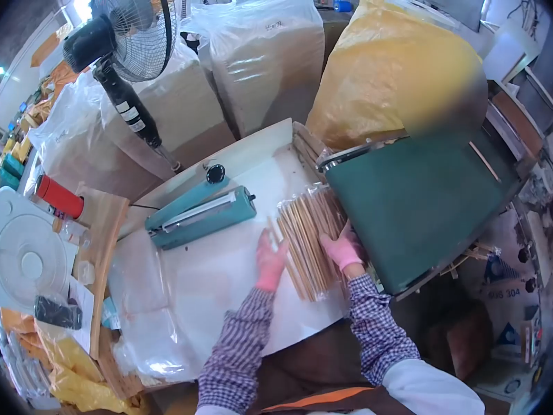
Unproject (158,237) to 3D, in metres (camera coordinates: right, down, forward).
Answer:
(-0.339, 0.088, 0.545)

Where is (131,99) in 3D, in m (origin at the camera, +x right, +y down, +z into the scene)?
(-0.381, -0.278, 0.409)

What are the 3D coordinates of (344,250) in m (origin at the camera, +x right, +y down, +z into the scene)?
(0.143, 0.091, 0.429)

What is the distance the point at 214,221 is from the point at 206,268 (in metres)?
0.133

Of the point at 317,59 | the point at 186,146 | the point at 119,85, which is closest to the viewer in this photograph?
the point at 119,85

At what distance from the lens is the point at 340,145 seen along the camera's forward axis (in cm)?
62.8

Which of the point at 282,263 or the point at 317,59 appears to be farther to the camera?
the point at 317,59

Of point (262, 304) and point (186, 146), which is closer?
point (262, 304)

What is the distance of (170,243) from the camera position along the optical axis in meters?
0.562

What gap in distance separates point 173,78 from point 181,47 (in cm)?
13.7

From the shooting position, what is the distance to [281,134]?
0.574 metres

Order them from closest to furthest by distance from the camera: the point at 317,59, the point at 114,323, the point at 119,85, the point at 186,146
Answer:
the point at 119,85, the point at 114,323, the point at 317,59, the point at 186,146

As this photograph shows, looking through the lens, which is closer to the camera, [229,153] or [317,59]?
[229,153]

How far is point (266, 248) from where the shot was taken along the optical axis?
1.553 ft

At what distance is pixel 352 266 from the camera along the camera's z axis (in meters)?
0.406

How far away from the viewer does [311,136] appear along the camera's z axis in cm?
56.4

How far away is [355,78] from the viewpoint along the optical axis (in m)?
0.476

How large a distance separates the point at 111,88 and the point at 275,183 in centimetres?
54.7

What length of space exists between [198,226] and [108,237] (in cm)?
27.2

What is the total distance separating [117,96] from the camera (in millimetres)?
377

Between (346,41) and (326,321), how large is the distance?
0.732 metres

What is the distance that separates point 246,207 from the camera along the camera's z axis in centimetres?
54.7

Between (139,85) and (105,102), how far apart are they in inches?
6.89
